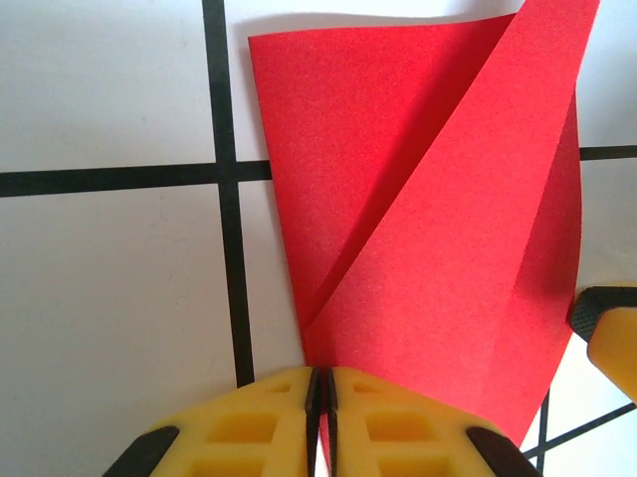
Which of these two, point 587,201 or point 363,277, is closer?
point 363,277

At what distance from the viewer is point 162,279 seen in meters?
0.076

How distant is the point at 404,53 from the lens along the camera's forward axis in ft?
0.281

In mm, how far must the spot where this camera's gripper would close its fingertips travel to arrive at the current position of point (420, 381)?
27

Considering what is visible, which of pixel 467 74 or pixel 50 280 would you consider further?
pixel 467 74

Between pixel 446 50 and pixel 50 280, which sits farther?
pixel 446 50

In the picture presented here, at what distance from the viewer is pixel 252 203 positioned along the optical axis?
81 mm

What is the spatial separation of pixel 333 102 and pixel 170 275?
0.048m

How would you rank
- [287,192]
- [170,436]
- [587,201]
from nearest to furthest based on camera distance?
[170,436]
[287,192]
[587,201]

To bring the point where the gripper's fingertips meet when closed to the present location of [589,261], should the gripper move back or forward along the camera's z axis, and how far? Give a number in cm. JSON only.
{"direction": "forward", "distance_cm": 3.5}

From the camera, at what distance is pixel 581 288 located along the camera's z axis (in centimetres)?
12.9

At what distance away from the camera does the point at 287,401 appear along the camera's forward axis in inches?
2.84

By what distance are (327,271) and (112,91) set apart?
0.176ft

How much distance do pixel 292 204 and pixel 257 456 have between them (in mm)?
47

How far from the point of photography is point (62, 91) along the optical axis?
0.064 meters

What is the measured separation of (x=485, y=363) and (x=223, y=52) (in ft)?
0.338

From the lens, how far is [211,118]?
0.244ft

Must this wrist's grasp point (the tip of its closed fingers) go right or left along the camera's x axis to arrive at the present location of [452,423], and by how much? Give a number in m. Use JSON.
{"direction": "right", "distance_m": 0.021}

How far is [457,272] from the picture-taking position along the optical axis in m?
0.100

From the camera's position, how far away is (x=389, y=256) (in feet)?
0.300

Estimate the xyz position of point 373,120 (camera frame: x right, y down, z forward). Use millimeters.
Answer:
(12, -26, 86)

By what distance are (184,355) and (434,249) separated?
0.061 m

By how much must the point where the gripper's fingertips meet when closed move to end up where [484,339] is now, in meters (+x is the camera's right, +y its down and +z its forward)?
(0.045, -0.007, 0.015)

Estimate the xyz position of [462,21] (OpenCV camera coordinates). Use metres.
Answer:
(0.035, -0.052, 0.093)

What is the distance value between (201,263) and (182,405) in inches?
1.21

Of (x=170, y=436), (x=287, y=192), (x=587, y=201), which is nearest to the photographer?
(x=170, y=436)

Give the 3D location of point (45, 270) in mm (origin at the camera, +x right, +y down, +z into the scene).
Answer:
(-47, 5, 68)
